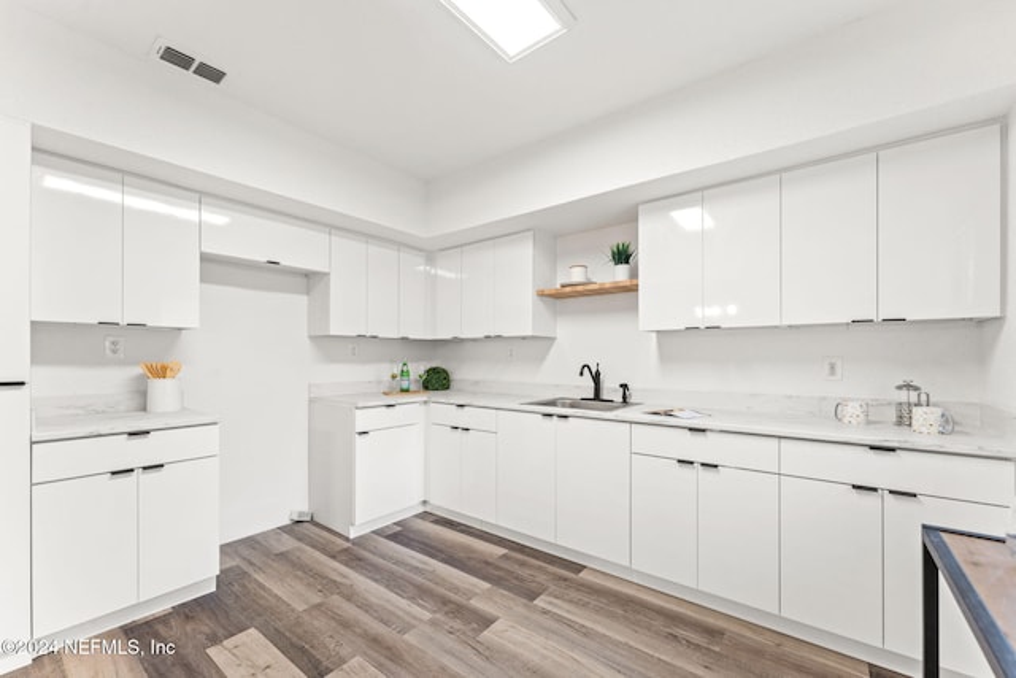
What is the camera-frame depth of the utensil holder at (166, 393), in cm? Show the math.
Edges: (146, 395), (182, 395)
Actual size across the view ≈ 20.6 cm
Apparent size = 182 − 146 = 36 px
Focal length ≈ 450 px
Depth = focal length × actual size / apparent size = 450 × 20.6 / 36 = 257.5 cm
